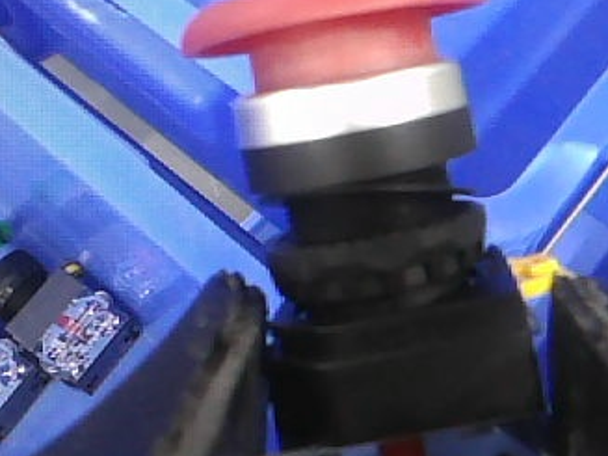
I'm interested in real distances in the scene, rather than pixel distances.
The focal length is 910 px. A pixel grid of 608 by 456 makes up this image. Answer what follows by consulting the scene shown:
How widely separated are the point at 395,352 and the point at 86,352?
300 mm

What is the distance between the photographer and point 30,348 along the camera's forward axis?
1.261 feet

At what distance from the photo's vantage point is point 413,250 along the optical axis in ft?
0.345

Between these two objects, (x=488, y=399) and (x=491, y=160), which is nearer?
(x=488, y=399)

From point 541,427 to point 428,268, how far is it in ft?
0.074

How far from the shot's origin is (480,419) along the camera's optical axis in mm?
105

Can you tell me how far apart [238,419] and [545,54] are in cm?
42.1

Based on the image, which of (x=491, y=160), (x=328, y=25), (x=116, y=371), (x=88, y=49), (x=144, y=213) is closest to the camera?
(x=328, y=25)

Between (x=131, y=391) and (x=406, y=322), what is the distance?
1.20 inches

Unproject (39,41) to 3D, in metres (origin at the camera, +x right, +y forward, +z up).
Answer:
(-0.104, 0.372, 0.074)

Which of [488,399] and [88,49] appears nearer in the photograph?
[488,399]

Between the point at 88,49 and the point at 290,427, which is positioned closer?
the point at 290,427

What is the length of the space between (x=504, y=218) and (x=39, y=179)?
0.157 metres

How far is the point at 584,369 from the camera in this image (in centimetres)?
9.9

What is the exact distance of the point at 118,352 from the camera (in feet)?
1.318

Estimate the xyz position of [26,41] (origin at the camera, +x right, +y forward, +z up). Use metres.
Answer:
(-0.115, 0.391, 0.078)

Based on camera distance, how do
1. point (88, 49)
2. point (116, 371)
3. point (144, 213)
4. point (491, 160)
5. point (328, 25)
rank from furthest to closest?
point (491, 160) > point (116, 371) > point (88, 49) > point (144, 213) > point (328, 25)

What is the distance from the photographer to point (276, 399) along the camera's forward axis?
11.3cm

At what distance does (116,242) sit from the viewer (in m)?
0.305

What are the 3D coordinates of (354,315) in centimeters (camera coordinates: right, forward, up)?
(0.6, 10.8, -1.0)

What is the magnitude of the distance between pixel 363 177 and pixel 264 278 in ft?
0.507

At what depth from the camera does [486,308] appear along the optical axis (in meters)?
0.104

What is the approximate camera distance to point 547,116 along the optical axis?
1.535 feet
